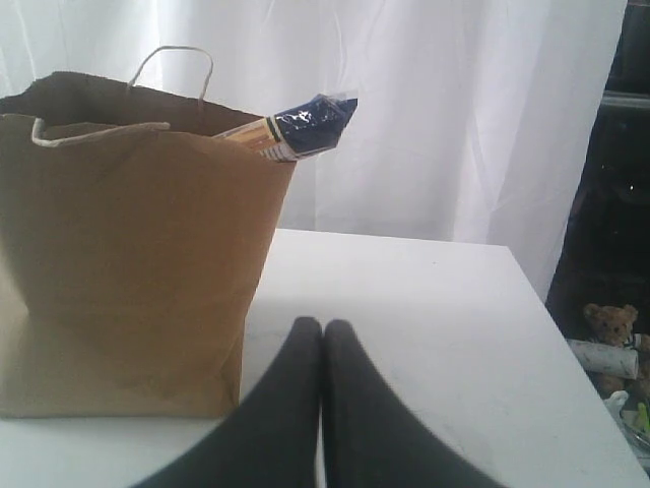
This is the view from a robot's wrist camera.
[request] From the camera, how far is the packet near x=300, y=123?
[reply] ~0.414 metres
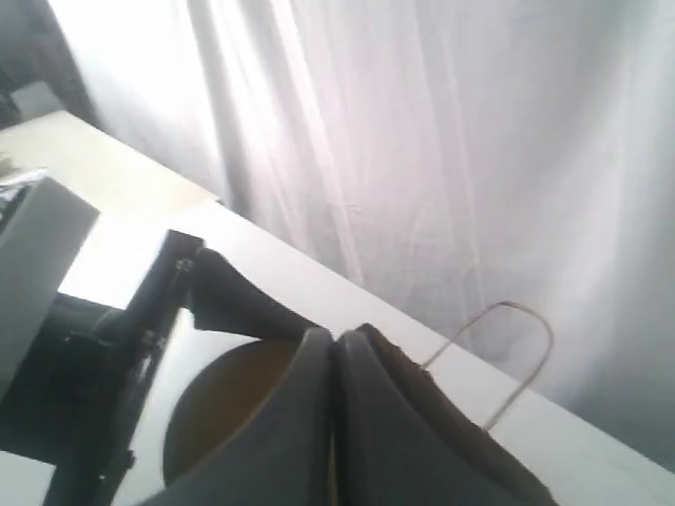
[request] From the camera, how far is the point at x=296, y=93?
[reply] ~0.998 metres
